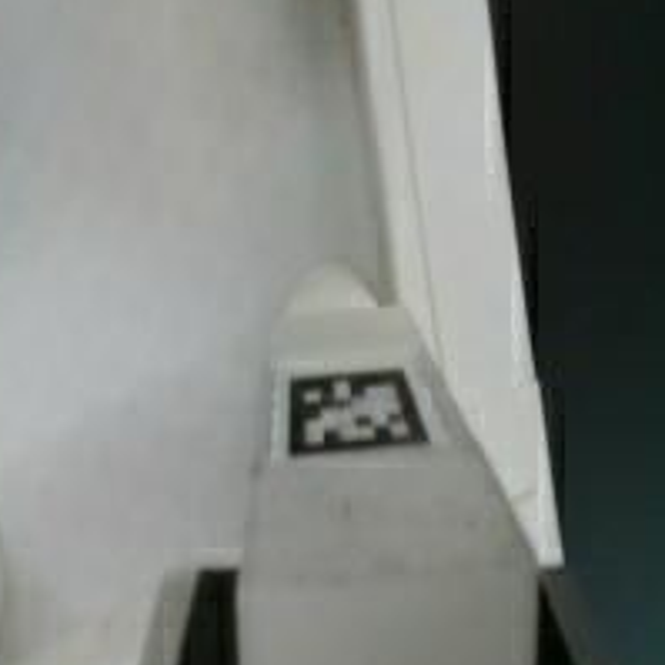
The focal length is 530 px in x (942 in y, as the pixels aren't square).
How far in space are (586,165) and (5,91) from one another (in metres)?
0.16

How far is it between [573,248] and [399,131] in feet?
0.21

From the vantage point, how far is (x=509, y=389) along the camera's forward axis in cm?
12.6

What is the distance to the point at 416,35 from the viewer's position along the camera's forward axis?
117mm

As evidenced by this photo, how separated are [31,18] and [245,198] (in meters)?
0.06

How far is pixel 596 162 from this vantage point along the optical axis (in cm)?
15.0

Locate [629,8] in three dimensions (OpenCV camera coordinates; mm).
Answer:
(82, -50, 146)

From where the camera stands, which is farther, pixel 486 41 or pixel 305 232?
pixel 305 232

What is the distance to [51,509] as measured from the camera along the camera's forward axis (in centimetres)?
15.0

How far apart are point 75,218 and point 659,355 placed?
0.17m

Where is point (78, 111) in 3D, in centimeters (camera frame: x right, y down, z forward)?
(-6.7, -3.3, 14.0)

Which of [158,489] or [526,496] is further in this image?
[158,489]

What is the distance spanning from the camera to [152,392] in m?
0.15

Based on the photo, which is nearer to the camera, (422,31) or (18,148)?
(422,31)

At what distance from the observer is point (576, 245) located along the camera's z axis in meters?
0.15

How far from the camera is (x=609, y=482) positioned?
0.16m

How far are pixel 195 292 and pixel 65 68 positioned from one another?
0.05 metres

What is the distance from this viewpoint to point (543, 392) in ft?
0.51

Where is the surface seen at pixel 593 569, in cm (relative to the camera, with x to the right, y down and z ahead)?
(7.9, 4.0, 16.1)

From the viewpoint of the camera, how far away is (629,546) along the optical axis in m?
0.16

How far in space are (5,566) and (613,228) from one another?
0.18 metres
